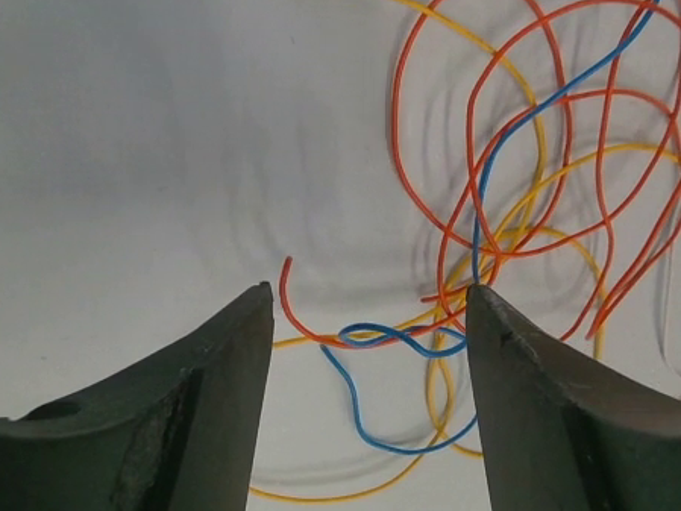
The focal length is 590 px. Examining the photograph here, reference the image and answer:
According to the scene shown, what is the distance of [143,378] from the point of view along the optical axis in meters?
0.091

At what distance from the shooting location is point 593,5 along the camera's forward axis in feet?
0.608

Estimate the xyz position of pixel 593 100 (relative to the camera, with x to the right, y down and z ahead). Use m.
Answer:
(0.088, -0.054, 0.199)

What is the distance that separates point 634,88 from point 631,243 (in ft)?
0.206

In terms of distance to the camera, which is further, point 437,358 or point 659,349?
point 659,349

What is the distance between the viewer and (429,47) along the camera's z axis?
17.8cm

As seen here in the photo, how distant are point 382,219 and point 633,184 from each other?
0.329 feet

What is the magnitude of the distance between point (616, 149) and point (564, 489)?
0.168m

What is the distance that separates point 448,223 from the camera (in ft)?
0.675

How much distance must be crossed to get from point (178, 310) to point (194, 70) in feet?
0.251

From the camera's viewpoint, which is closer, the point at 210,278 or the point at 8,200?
the point at 8,200

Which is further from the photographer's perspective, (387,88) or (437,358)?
(437,358)

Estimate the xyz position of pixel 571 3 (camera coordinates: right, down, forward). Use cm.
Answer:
(7.4, -8.1, 18.3)

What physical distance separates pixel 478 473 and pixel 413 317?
0.093 m

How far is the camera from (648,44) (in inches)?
7.70

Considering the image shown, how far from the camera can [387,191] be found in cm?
19.5

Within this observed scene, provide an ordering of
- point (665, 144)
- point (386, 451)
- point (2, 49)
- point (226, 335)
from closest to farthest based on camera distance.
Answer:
point (226, 335), point (2, 49), point (665, 144), point (386, 451)

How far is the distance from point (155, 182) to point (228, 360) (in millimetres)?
88

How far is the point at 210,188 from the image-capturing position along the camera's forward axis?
181 millimetres

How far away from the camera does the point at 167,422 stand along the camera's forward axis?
0.252ft

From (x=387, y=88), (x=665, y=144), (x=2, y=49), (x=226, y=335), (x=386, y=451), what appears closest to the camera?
(x=226, y=335)

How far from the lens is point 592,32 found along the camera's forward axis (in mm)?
189

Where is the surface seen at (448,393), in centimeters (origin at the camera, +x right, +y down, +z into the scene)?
(4.3, 5.5, 23.9)
